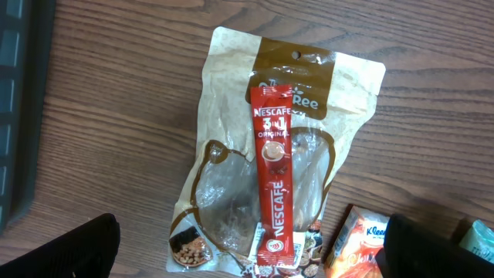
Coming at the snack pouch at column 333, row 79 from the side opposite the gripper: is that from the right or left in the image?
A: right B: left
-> A
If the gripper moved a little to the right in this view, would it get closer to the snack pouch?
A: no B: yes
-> B
